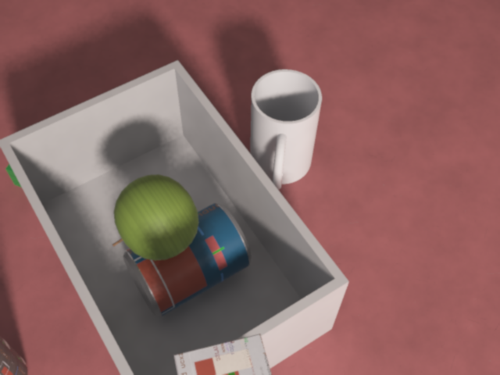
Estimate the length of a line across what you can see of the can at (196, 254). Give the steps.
Actual span ≈ 11.4 cm
Edges: (136, 287), (241, 230)
Span in pixels = √((241 - 136)² + (287 - 230)²) = 119 px
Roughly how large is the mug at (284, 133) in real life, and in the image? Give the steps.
Actual span ≈ 13.2 cm
Edges: (283, 184), (287, 70)
Span in pixels = √((287 - 283)² + (184 - 70)²) = 114 px
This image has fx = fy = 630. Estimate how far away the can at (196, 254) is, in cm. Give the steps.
Distance = focal length · actual span / span in pixels = 630 · 11.4 / 119 = 60.4 cm
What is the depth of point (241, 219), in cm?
70.5
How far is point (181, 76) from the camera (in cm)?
66.1
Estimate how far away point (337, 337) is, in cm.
63.9
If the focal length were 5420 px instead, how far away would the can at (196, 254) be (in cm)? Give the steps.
Distance = focal length · actual span / span in pixels = 5420 · 11.4 / 119 = 519.2 cm
